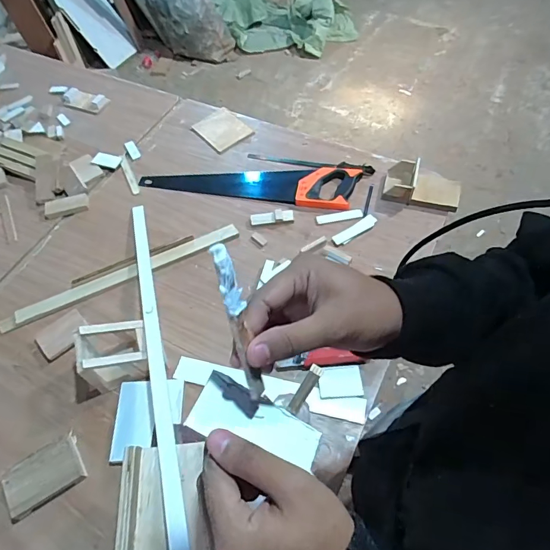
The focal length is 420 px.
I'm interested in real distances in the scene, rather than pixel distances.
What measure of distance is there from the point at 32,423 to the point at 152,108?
0.881 meters

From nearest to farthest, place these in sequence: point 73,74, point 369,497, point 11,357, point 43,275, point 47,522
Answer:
point 369,497 < point 47,522 < point 11,357 < point 43,275 < point 73,74

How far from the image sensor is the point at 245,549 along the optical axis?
227 millimetres

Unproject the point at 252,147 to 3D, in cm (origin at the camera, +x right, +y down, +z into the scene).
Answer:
(-5.7, -32.7, 107.2)

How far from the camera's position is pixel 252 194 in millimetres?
994

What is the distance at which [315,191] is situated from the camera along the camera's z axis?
0.968 m

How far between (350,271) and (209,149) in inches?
34.42

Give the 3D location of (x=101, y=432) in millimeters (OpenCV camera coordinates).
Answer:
(-297, 269, 716)

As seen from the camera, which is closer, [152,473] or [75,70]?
[152,473]

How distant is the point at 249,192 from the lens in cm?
99.6

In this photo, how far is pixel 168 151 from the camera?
108.8 centimetres

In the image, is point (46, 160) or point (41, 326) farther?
point (46, 160)

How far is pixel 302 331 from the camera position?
265mm

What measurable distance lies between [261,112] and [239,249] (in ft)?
6.075

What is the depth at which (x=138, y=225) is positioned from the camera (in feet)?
3.106

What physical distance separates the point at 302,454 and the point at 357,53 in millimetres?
2663

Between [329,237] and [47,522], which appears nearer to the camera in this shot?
[47,522]

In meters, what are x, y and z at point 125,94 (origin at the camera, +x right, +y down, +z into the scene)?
(-0.441, -0.534, 1.238)

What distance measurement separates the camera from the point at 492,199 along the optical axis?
1.947 metres

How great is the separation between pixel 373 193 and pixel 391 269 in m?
0.200

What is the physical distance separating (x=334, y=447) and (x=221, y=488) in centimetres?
47.8

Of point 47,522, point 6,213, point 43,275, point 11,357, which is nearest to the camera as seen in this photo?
point 47,522

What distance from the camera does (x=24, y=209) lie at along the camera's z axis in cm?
100.4
